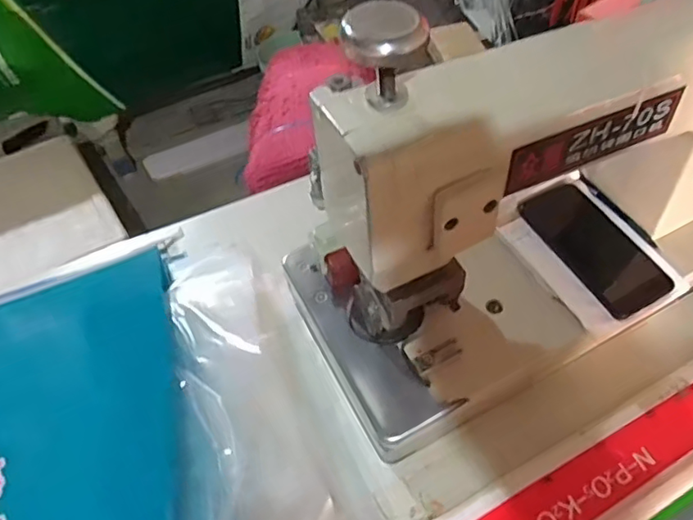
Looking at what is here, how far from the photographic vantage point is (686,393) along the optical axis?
0.511 meters

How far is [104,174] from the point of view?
5.924ft

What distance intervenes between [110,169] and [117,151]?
0.194 ft

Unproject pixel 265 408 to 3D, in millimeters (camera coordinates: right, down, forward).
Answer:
(-72, 137, 530)

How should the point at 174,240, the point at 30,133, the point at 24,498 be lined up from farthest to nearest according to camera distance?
1. the point at 30,133
2. the point at 174,240
3. the point at 24,498

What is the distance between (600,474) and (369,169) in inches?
13.83

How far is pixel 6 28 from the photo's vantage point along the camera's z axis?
4.610 feet

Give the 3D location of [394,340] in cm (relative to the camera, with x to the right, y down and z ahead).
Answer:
(4.7, 7.6, 53.2)

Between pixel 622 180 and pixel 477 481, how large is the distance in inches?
13.54

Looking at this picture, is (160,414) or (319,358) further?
(319,358)

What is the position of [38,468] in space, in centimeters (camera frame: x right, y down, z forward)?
(-25.0, 17.1, 49.5)

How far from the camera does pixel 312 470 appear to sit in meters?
0.496

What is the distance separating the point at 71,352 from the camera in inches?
21.72

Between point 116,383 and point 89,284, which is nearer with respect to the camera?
point 116,383

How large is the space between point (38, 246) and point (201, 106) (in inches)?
29.10

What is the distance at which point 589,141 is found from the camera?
0.404 metres

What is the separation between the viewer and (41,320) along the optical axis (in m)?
0.578

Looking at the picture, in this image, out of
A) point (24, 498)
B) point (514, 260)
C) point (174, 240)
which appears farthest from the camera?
point (174, 240)

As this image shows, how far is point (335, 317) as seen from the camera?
0.556 meters

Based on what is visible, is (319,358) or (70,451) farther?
(319,358)

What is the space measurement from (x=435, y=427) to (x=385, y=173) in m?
0.249

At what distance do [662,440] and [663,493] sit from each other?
47 mm

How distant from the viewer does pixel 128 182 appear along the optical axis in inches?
71.25
